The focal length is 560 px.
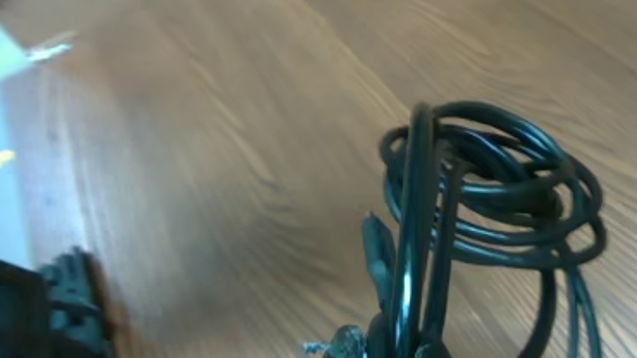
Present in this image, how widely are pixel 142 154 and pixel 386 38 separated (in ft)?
1.07

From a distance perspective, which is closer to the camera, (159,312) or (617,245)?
(617,245)

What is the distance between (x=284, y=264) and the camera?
549mm

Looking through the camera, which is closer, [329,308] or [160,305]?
[329,308]

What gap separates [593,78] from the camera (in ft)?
1.81

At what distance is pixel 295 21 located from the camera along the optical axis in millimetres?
761

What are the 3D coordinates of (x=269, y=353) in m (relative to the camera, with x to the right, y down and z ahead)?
(-0.040, 0.150, 0.501)

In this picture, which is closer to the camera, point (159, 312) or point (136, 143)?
point (159, 312)

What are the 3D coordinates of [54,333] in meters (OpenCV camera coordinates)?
(-0.205, 0.121, 0.483)

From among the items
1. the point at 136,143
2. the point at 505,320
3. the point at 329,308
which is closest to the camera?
the point at 505,320

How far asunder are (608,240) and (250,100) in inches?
17.19

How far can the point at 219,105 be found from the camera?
2.328ft

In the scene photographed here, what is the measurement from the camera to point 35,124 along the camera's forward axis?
80.3 cm

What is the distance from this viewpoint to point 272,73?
0.71m

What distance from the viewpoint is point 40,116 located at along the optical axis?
81.3 centimetres

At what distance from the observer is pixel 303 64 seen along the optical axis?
0.70m

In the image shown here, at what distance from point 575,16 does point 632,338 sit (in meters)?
0.38

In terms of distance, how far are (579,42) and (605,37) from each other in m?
0.03

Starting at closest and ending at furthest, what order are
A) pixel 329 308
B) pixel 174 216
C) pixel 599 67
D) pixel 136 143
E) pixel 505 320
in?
pixel 505 320 < pixel 329 308 < pixel 599 67 < pixel 174 216 < pixel 136 143

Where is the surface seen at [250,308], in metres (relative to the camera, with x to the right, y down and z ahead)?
(-0.059, 0.119, 0.534)

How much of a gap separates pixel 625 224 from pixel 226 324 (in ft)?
1.21

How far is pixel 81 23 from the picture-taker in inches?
35.18

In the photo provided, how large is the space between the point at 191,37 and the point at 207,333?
444mm
